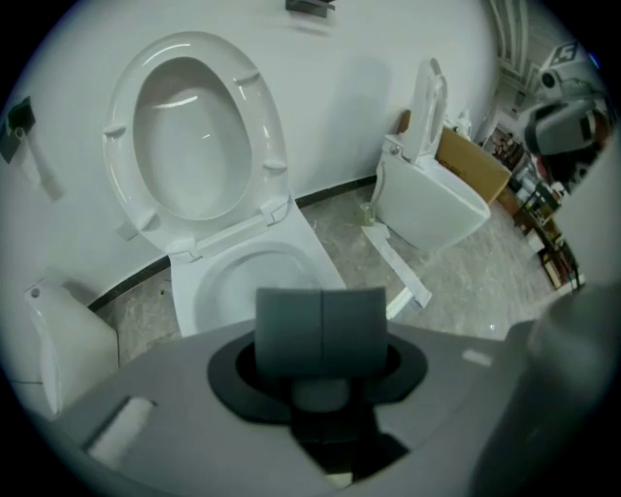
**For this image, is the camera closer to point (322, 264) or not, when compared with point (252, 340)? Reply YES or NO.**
NO.

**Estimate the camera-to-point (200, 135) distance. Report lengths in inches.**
8.0

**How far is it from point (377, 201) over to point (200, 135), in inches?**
35.3

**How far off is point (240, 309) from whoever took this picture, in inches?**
15.4

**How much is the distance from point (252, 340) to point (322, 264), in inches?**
9.5

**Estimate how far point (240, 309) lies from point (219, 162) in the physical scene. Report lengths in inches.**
15.4

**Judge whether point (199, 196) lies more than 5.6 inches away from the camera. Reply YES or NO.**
YES.

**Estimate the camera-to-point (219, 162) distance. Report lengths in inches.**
10.2

